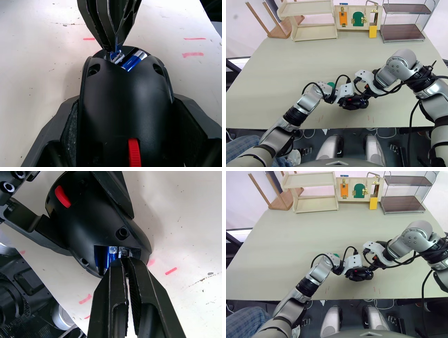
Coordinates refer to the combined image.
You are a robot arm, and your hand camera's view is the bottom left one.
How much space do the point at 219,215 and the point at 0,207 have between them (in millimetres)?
162

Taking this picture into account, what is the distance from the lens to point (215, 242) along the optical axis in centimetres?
11.3

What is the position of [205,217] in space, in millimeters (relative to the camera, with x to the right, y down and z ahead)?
(78, -30, 110)

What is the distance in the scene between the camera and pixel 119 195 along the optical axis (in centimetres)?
9.4

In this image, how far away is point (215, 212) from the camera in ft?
0.351

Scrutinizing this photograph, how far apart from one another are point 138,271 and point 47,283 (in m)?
0.143

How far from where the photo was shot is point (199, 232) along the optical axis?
114 millimetres

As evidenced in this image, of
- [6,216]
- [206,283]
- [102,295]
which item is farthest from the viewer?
[206,283]

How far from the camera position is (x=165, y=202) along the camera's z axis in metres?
0.114

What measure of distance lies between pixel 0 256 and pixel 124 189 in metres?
0.366

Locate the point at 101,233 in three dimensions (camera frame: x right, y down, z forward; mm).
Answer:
(-7, -15, 104)

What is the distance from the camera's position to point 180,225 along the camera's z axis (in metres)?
0.116

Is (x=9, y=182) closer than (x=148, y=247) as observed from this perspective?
Yes

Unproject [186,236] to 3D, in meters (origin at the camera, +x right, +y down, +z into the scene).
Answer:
(0.066, -0.015, 0.118)

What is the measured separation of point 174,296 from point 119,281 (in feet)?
0.310

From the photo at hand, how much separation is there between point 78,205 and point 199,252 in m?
0.110

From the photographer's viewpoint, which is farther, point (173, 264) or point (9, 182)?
point (173, 264)

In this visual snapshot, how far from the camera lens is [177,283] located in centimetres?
13.2

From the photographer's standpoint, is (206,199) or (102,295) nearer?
(102,295)

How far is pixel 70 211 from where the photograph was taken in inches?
4.23

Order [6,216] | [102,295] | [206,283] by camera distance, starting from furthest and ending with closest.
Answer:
[206,283] > [6,216] > [102,295]

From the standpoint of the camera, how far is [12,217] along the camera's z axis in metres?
0.097
